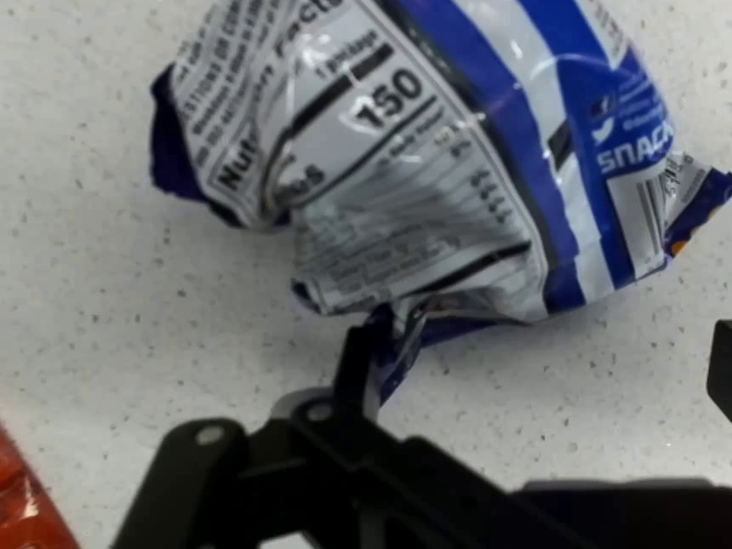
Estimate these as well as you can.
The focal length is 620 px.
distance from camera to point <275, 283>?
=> The camera is 7.8 inches from point <275, 283>.
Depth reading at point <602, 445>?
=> The depth is 8.1 inches.
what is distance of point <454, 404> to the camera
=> I'd estimate 8.1 inches.
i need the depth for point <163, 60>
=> Close to 7.0 inches.
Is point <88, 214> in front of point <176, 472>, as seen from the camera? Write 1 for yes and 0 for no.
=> 0
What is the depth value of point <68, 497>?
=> It's roughly 9.2 inches from the lens.
